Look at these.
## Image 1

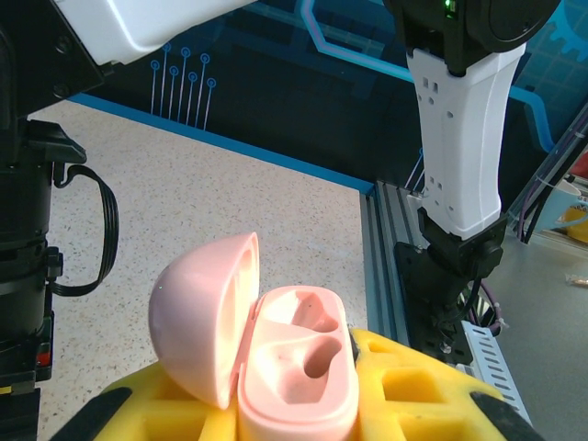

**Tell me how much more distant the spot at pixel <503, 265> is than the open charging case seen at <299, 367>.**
0.536 m

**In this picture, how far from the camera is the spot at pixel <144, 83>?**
0.690 m

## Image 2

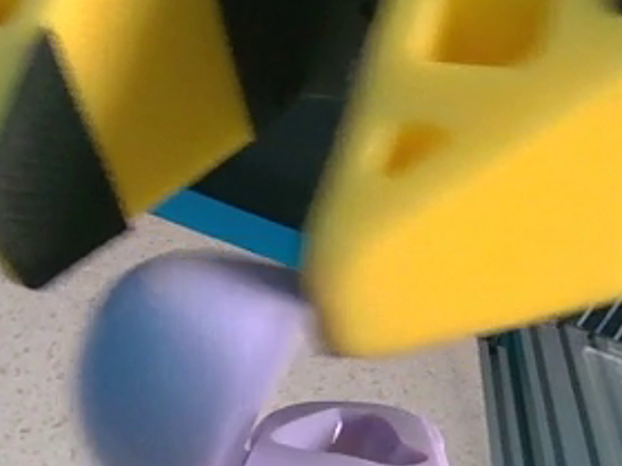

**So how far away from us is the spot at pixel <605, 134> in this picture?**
0.075 m

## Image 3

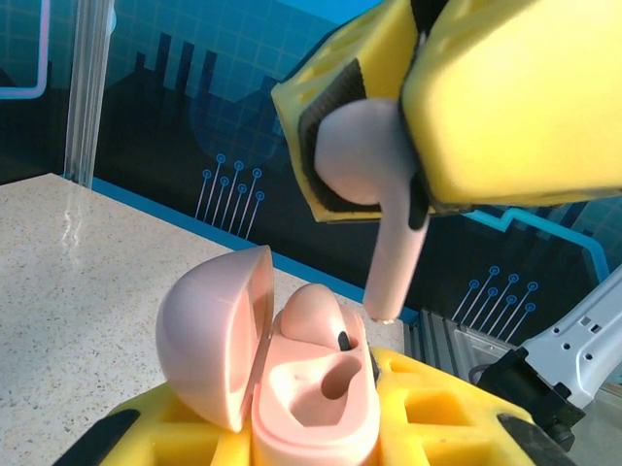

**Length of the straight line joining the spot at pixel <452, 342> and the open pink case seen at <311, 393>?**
0.656 m

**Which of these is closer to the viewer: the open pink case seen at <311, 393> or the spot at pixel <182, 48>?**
the open pink case seen at <311, 393>

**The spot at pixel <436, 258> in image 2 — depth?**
0.076 m

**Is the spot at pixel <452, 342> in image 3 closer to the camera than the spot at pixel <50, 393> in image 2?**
no

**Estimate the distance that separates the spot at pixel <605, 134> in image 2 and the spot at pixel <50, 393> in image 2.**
0.442 m

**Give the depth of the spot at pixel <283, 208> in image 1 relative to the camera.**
0.558 m

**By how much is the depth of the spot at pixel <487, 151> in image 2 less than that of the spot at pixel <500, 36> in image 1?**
0.128 m

